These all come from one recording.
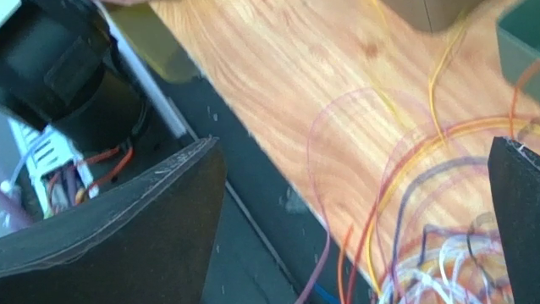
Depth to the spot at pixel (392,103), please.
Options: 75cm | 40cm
40cm
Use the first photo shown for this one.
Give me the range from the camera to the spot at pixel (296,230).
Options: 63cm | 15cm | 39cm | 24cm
39cm
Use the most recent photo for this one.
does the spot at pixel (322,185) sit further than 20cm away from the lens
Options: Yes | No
Yes
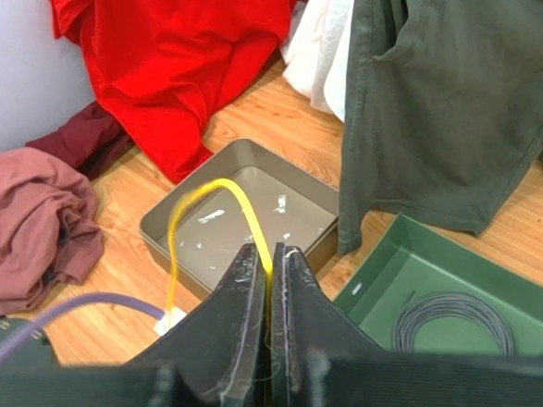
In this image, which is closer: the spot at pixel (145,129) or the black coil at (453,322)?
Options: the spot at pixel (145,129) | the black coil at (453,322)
the black coil at (453,322)
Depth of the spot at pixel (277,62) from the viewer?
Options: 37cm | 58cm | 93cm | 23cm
93cm
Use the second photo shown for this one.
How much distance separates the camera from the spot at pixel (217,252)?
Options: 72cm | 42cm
72cm
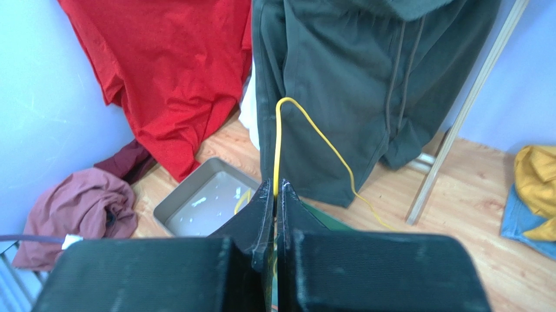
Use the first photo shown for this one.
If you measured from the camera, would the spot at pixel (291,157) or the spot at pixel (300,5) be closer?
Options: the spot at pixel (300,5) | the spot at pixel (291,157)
the spot at pixel (291,157)
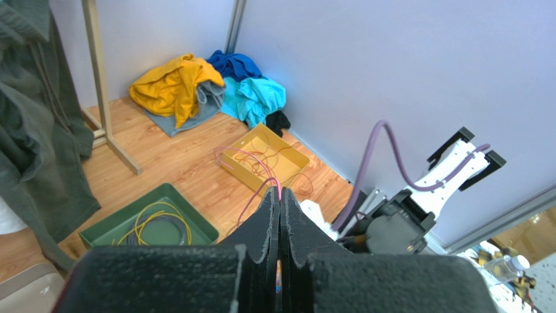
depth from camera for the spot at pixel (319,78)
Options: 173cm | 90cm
90cm
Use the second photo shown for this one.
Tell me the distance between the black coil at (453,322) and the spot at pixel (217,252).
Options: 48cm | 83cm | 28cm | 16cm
28cm
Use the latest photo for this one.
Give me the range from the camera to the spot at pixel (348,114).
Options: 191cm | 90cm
90cm
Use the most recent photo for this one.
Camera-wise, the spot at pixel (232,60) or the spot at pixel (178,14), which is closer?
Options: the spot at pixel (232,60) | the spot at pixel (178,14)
the spot at pixel (178,14)
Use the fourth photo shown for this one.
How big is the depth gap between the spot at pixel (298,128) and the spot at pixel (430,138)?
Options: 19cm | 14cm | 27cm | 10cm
27cm
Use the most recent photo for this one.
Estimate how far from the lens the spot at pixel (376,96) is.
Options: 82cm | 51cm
82cm
